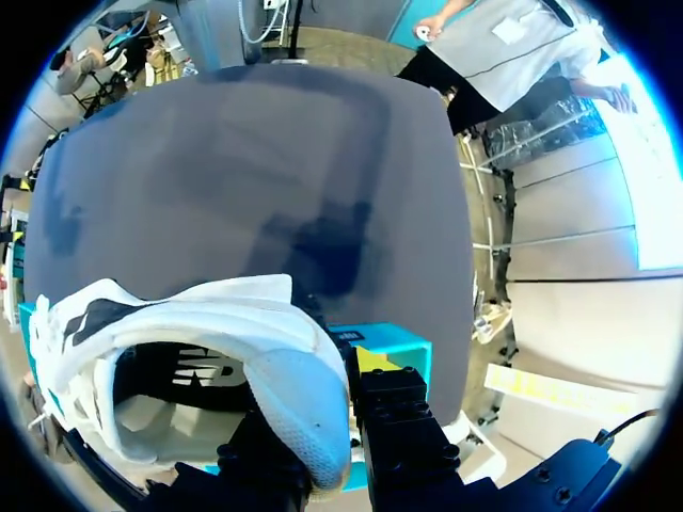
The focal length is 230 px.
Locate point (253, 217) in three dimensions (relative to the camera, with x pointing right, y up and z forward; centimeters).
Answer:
(-15.5, 8.0, 38.2)

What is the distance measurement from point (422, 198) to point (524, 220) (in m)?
1.518

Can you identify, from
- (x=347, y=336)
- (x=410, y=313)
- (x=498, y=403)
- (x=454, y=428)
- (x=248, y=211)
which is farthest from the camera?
(x=498, y=403)

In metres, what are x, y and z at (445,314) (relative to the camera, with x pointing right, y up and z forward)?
(0.236, -0.117, 0.453)

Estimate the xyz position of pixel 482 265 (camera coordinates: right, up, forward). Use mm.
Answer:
(1055, -28, 1422)

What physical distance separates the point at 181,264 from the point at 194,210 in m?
0.104

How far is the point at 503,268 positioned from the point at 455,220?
1442 millimetres

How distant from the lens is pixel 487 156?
4.997 feet

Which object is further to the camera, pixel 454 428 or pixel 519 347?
pixel 519 347

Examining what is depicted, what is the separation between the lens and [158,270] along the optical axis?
1.099 feet

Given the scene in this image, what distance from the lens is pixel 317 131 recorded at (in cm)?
41.8

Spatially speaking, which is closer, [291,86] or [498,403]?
[291,86]

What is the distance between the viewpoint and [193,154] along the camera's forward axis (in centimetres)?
36.0

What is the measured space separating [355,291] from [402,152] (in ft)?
1.077

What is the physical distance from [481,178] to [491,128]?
0.543 metres

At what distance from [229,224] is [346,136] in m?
0.299

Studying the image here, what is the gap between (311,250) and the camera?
0.401m

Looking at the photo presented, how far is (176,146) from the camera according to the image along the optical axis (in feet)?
1.150

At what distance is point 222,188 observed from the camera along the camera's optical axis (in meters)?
0.372

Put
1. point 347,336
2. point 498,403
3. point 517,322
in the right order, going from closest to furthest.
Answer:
point 347,336, point 517,322, point 498,403

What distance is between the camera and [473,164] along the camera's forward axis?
4.793 ft

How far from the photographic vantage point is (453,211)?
474 millimetres
